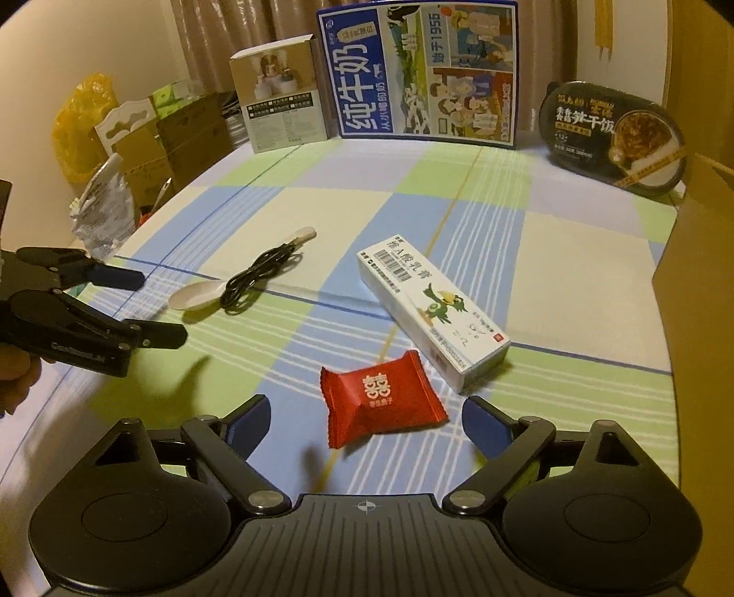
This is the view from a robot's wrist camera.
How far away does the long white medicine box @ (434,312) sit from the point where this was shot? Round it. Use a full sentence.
Seen from the camera, the long white medicine box @ (434,312) lies at a depth of 20 cm.
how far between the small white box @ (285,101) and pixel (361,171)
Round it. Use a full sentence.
The vector from the small white box @ (285,101) to pixel (361,171) has a length of 20 cm.
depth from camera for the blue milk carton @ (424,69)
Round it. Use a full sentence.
From the viewpoint of this photo, the blue milk carton @ (424,69) is 37 cm away.
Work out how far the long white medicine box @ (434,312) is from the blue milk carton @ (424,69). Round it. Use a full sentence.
A string stretched from the long white medicine box @ (434,312) to the blue milk carton @ (424,69) would measure 37 cm.
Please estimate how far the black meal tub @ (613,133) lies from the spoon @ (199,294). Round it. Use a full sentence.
Taking depth into account, the black meal tub @ (613,133) and the spoon @ (199,294) are 51 cm apart.
